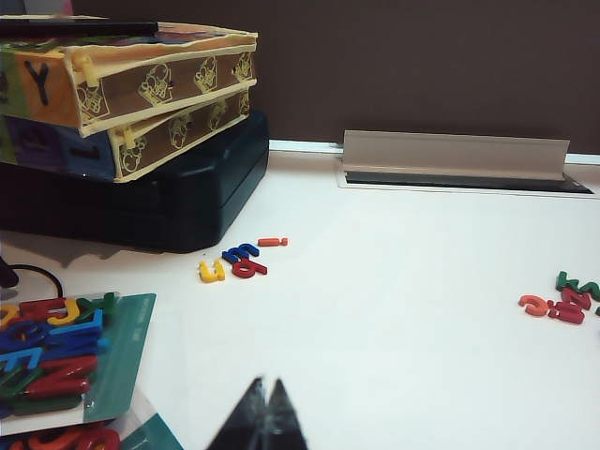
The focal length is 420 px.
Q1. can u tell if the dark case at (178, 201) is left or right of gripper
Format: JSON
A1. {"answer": "left"}

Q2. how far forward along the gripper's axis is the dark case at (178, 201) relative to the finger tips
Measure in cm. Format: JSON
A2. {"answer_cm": 29.7}

